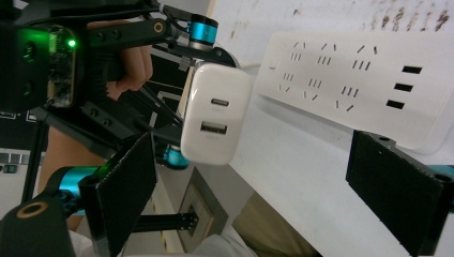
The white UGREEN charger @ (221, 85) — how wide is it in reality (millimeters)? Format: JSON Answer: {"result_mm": 27}
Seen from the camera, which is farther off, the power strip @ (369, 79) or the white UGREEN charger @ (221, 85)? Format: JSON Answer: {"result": "power strip"}
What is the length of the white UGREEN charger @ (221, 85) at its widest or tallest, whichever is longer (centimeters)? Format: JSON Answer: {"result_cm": 4.7}
